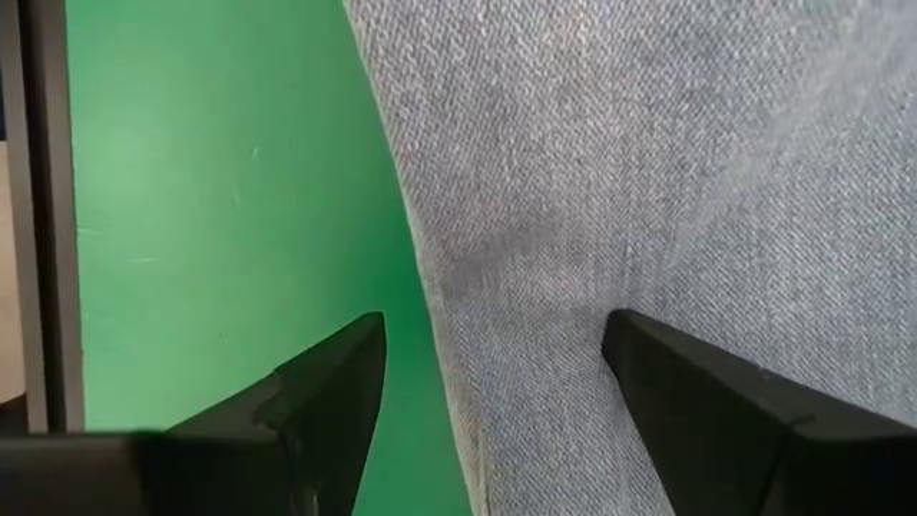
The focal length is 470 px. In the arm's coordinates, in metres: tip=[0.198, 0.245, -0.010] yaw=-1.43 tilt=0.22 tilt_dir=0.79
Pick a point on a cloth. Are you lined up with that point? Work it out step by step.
Cloth: pixel (654, 149)
Spot straight below the gripper: (503, 339)
Error right in the picture: about 0.030 m
Error up in the picture: about 0.043 m
Picture right, in the arm's axes = (cos(yaw), sin(yaw)) = (cos(-1.43), sin(-1.43)) = (0.140, -0.990)
Picture up, in the arm's axes = (-sin(yaw), cos(yaw)) = (0.990, 0.140)
Move = error right * picture right + error up * picture up = 0.030 * (0.140, -0.990) + 0.043 * (0.990, 0.140) = (0.047, -0.024) m
Goal = tip + move = (0.198, 0.245) + (0.047, -0.024) = (0.245, 0.221) m
Distance to move = sqrt(0.047^2 + (-0.024)^2) = 0.053 m
Lined up (within 0.02 m)? 0.053 >= 0.02, so no
